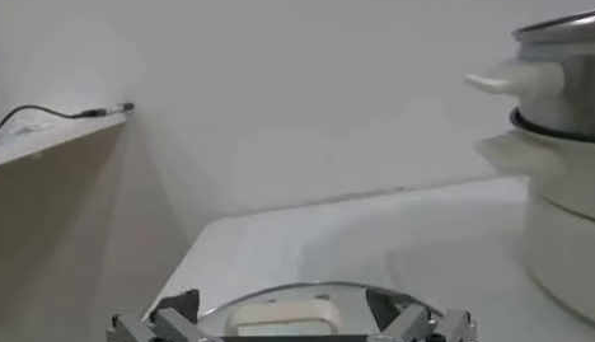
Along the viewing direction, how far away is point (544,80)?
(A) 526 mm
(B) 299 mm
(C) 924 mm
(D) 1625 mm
B
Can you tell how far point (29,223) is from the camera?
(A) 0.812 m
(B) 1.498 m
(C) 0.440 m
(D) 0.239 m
A
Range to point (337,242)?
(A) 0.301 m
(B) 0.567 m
B
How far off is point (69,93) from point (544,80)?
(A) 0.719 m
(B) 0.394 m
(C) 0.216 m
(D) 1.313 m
A
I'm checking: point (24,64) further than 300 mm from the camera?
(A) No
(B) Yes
B
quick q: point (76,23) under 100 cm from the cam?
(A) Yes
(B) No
A
